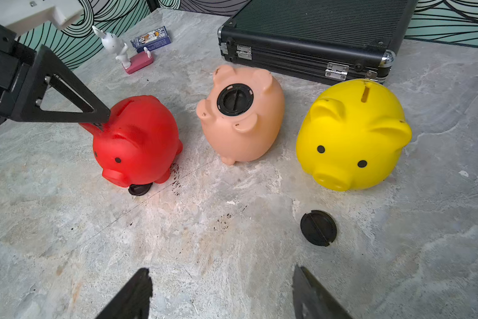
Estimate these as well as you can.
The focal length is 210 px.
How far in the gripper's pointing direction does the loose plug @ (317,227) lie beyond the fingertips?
123 millimetres.
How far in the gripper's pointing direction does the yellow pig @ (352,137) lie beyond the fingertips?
121 millimetres.
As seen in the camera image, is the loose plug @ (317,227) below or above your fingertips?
Above.
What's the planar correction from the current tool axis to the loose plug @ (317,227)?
116 millimetres to the right / 87 millimetres down.
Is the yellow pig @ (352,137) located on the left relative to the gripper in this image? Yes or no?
No.
